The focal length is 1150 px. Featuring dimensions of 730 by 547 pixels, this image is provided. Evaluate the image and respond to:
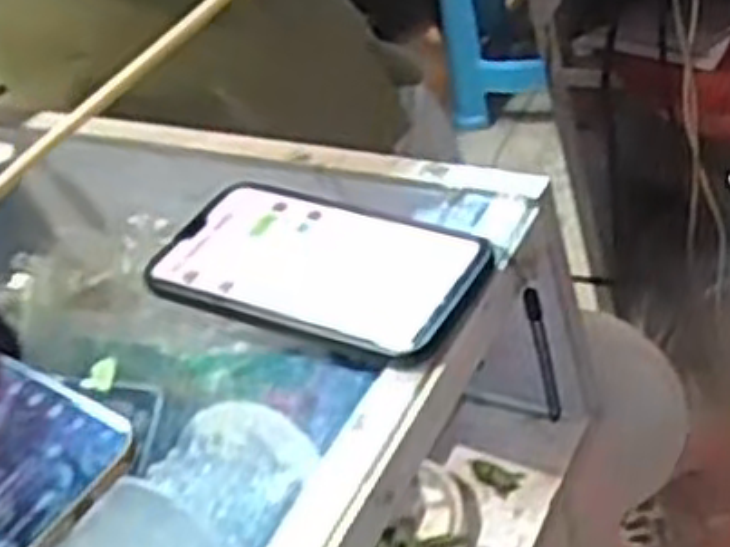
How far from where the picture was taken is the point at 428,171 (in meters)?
0.595

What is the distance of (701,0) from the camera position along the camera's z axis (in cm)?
96.5

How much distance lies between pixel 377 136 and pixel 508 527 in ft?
1.267

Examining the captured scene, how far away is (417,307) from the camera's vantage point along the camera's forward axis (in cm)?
51.4

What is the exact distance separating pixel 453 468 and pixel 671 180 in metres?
0.463

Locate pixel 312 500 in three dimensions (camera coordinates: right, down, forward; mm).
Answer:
(-17, 87, 478)

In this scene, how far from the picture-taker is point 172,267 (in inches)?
22.72

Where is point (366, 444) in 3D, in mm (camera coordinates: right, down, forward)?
(4, 68, 485)

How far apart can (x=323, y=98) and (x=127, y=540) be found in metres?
0.436

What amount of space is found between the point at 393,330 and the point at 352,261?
52mm

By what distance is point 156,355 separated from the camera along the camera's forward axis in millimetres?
642

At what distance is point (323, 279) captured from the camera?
54.3 centimetres

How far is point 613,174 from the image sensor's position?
1.056 m

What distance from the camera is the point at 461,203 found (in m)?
0.569

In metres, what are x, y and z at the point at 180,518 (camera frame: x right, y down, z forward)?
(-0.075, 0.104, 0.546)

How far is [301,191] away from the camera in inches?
24.19
